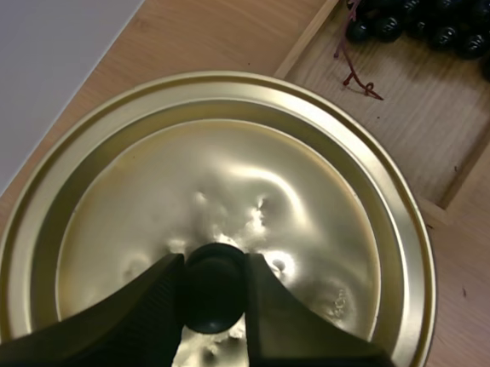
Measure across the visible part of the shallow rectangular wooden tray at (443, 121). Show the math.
True span ~ 15.9 cm
Opposite edges: (303, 33), (485, 166)
Apparent span = sqrt((485 - 303)**2 + (166 - 33)**2) = 225 px
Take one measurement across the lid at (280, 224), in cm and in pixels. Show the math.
True span ~ 16.2 cm
Opposite edges: (21, 195), (428, 241)
Apparent span = sqrt((428 - 21)**2 + (241 - 195)**2) = 410 px
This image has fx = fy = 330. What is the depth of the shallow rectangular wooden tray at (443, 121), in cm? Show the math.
Depth = focal length * true span / apparent span = 330 * 15.9 / 225 = 23.3 cm
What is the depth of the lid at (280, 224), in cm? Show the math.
Depth = focal length * true span / apparent span = 330 * 16.2 / 410 = 13.0 cm
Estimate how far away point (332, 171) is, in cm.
14.2
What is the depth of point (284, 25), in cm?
27.9
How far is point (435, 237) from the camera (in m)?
0.24
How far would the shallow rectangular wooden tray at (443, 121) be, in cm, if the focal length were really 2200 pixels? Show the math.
Depth = focal length * true span / apparent span = 2200 * 15.9 / 225 = 155.5 cm
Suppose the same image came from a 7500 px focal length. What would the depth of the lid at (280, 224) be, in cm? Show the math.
Depth = focal length * true span / apparent span = 7500 * 16.2 / 410 = 296.3 cm
